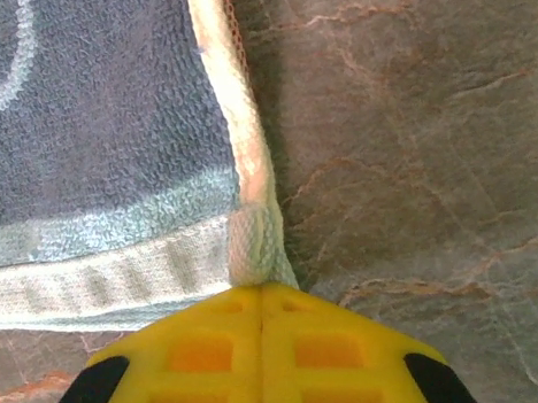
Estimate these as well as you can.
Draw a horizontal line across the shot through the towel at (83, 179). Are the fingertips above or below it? below
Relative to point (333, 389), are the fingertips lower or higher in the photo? higher
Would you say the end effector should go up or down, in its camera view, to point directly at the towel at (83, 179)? up
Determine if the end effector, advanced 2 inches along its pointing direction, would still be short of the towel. no
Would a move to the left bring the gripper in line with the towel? yes
